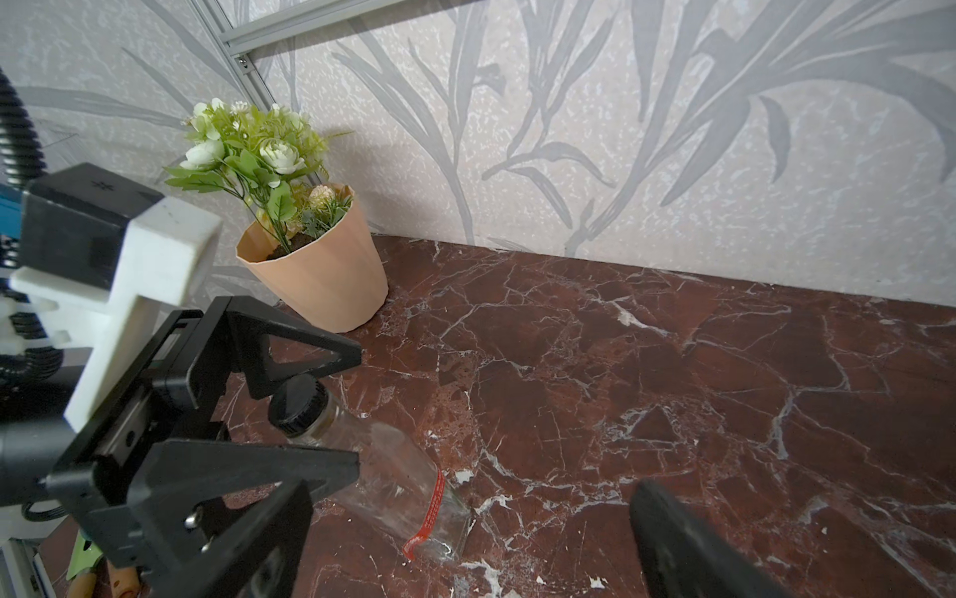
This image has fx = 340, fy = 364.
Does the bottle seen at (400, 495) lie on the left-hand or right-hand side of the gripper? Confirmed: left.
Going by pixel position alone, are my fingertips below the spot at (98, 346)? Yes.
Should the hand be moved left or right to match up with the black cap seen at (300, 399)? Pretty sure it's left.
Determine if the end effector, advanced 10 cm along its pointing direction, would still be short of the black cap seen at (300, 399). no
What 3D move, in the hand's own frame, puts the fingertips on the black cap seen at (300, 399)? Move the gripper 8.8 cm left, 3.4 cm down and 7.3 cm forward.
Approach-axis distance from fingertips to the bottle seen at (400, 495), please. Roughly 8.4 cm ahead of the tips.
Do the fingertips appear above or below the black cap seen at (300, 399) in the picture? The fingertips appear below the black cap seen at (300, 399) in the picture.
